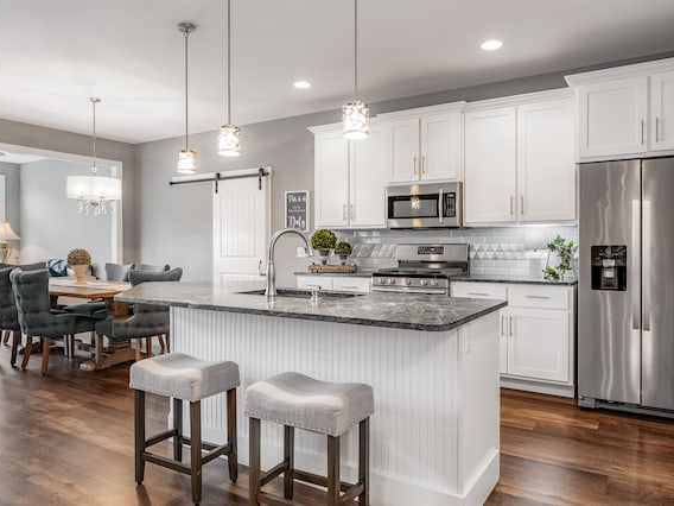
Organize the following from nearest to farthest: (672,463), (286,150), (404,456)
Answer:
(404,456)
(672,463)
(286,150)

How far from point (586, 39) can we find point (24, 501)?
440 cm

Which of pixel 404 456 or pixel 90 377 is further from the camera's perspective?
pixel 90 377

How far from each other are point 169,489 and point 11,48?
343 cm

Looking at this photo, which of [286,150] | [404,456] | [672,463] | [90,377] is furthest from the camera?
[286,150]

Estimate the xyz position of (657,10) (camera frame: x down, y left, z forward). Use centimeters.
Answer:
(-153, -203, 307)

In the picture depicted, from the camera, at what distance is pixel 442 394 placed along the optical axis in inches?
83.4

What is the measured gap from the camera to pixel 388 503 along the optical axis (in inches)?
87.9

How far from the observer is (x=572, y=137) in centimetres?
387

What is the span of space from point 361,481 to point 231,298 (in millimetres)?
1096

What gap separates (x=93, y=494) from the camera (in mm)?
2411

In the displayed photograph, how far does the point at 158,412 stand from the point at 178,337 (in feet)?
3.01

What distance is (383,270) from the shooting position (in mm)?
4839

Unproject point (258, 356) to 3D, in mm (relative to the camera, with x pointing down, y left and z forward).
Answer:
(553, 419, 2653)

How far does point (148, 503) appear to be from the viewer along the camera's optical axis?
91.4 inches

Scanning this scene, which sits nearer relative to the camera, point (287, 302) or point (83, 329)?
point (287, 302)

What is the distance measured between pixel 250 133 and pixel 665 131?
14.1 feet

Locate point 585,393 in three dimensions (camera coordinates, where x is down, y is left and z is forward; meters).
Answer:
(1.02, -1.81, 3.56)

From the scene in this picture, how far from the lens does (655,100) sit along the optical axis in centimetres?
338

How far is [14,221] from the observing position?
936 centimetres

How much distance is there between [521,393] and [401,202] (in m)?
1.96

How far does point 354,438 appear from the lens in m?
2.35
